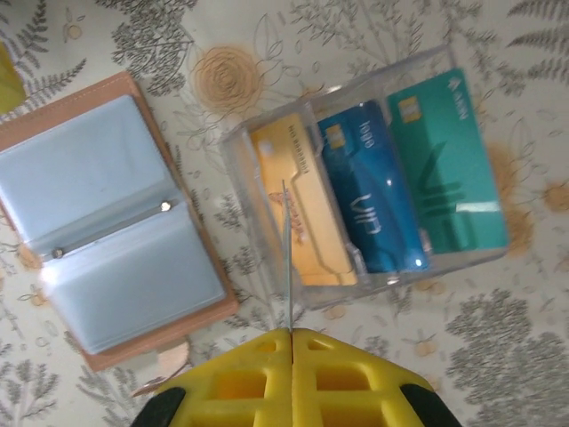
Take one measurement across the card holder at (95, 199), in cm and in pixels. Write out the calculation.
Real span ≈ 16.1 cm
Edge pixels: (51, 104), (163, 344)
Apparent span = √((163 - 51)² + (344 - 104)²) = 265 px
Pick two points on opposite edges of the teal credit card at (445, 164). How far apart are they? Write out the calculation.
Real span ≈ 8.4 cm
Edge pixels: (421, 82), (470, 250)
Apparent span = √((470 - 421)² + (250 - 82)²) = 175 px
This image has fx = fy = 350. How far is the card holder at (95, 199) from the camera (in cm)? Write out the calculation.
Distance = focal length × real span / apparent span = 350 × 16.1 / 265 = 21.3 cm
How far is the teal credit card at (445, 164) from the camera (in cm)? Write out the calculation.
Distance = focal length × real span / apparent span = 350 × 8.4 / 175 = 16.8 cm
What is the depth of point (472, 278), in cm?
23.3
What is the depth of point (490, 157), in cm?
22.3
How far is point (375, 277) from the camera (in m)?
0.185
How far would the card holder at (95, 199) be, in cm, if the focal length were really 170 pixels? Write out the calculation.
Distance = focal length × real span / apparent span = 170 × 16.1 / 265 = 10.3 cm
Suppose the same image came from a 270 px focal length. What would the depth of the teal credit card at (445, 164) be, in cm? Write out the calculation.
Distance = focal length × real span / apparent span = 270 × 8.4 / 175 = 13.0 cm
